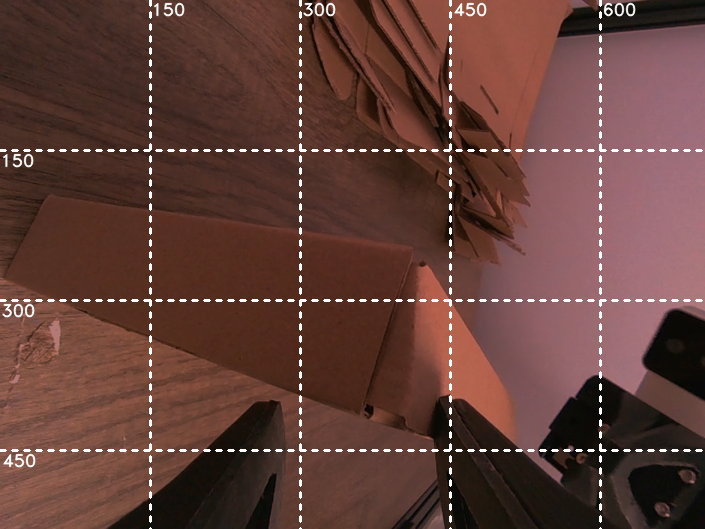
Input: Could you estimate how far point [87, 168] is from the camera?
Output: About 0.151 metres.
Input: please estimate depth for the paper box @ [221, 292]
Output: About 0.096 metres.
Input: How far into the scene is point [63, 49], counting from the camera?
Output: About 0.139 metres.
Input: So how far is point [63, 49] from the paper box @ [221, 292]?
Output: About 0.109 metres.
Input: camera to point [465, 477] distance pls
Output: About 0.075 metres.
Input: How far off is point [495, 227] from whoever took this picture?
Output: About 0.514 metres.
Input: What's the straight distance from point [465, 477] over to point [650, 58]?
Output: About 0.787 metres.
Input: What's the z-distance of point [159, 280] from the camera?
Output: About 0.106 metres.
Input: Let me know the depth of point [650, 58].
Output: About 0.640 metres.
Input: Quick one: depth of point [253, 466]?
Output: About 0.074 metres.
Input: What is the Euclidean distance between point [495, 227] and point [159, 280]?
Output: About 0.463 metres.
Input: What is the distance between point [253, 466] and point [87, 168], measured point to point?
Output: About 0.129 metres.
